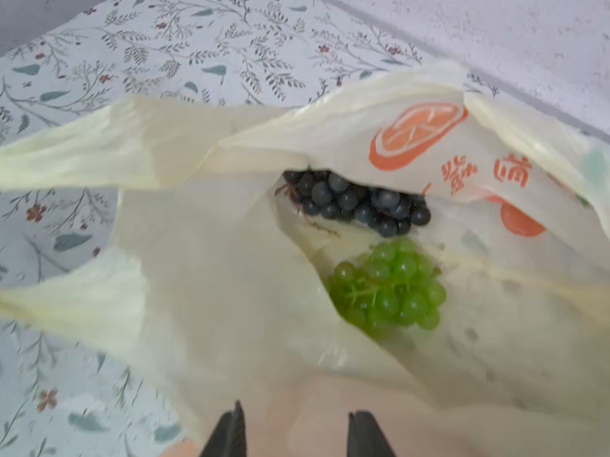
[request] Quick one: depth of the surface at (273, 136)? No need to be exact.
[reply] 185 mm
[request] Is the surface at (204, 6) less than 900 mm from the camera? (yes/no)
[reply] yes
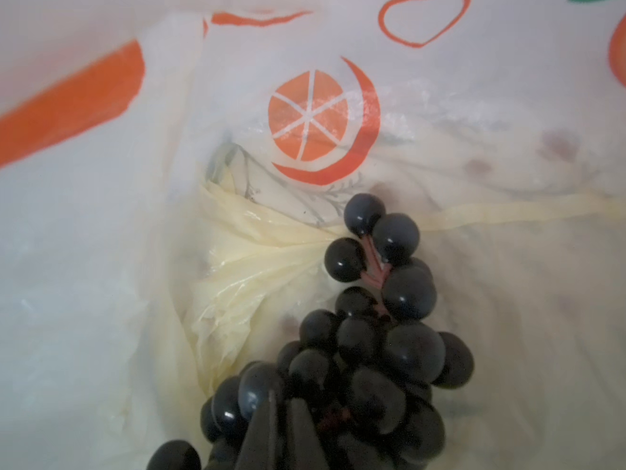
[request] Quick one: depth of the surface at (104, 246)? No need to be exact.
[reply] 191 mm
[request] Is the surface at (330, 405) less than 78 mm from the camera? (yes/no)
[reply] no
